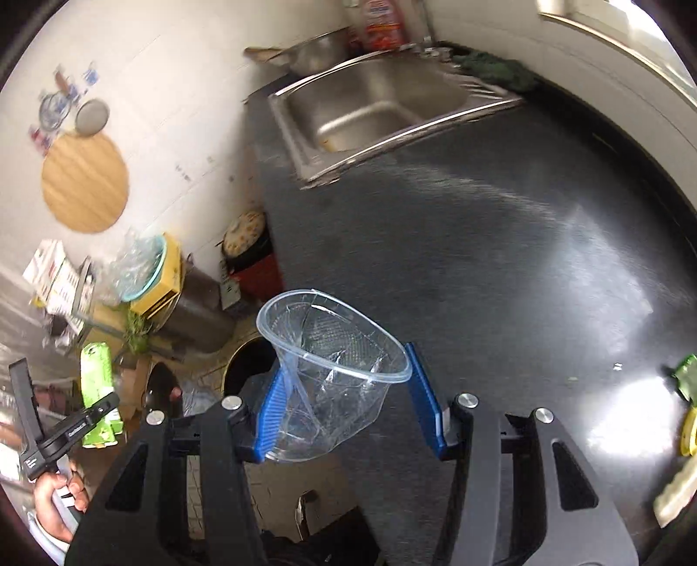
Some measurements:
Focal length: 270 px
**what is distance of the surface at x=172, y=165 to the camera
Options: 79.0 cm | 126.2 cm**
79.0 cm

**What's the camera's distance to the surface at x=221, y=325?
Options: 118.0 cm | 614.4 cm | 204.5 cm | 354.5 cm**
118.0 cm

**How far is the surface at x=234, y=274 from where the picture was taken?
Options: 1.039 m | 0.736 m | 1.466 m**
1.039 m

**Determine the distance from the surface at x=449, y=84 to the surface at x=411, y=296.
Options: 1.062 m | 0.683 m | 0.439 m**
0.439 m

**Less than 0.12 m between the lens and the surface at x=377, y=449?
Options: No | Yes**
No

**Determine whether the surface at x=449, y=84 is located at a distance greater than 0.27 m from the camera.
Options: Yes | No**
Yes

